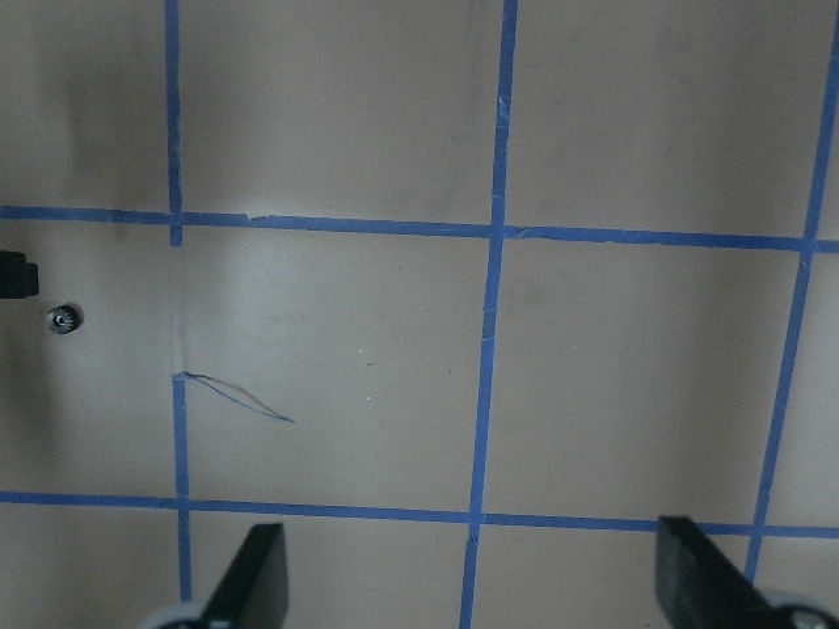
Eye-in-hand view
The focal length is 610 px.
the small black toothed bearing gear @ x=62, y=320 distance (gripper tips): 440 millimeters
